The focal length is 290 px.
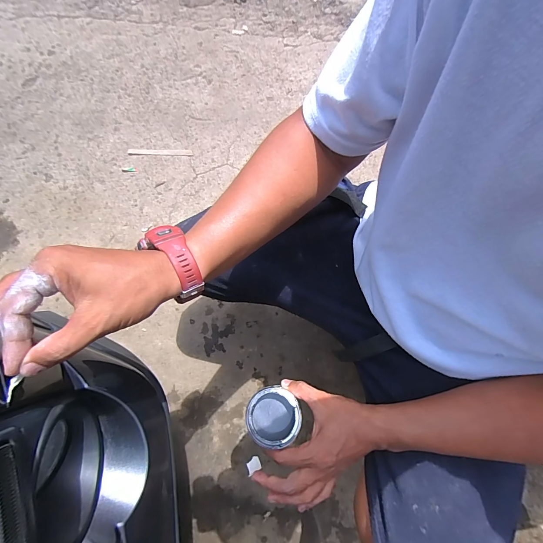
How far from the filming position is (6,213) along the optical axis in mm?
850

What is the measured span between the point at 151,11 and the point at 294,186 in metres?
1.305

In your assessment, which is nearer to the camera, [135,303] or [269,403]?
[135,303]

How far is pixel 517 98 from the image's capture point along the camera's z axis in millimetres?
185

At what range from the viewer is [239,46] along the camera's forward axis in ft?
3.445

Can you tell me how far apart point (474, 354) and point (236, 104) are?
96.8 cm

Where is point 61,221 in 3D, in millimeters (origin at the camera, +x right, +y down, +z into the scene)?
(-603, -144, 847)

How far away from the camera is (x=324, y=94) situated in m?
0.279

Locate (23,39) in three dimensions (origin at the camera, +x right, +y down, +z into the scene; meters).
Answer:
(-0.869, -0.813, 1.032)

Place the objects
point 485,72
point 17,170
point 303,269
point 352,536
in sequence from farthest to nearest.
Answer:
point 17,170 → point 352,536 → point 303,269 → point 485,72

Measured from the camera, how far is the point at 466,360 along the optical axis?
350 millimetres

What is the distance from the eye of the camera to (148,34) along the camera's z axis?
105.7 centimetres

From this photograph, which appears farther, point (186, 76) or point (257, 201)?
point (186, 76)

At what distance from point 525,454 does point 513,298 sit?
0.175 metres

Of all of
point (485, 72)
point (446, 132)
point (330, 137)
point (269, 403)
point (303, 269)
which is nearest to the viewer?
point (485, 72)

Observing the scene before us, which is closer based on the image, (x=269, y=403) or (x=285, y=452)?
(x=285, y=452)

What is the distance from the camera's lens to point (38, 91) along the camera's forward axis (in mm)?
971

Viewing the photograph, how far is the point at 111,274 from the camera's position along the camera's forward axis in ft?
0.771

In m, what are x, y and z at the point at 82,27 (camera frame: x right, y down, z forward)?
(-0.672, -0.865, 1.046)

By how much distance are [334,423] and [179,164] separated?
0.828 m

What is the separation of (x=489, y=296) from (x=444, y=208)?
3.73 inches

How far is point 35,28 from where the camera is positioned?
105.8 centimetres

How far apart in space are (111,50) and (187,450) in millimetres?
1272
